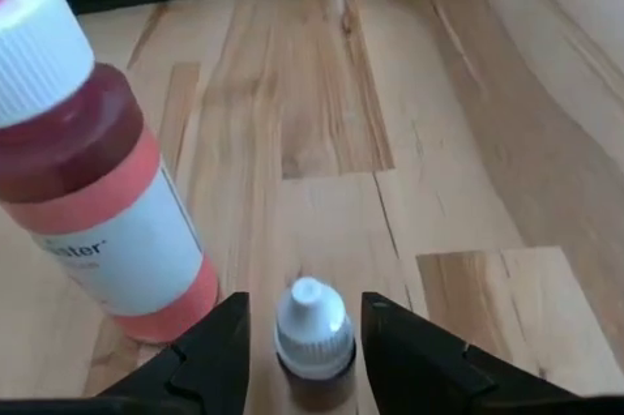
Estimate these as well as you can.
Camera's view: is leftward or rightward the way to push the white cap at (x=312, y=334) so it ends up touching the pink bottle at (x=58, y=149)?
leftward

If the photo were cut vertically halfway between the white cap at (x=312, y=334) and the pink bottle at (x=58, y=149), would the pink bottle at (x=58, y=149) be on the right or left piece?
left

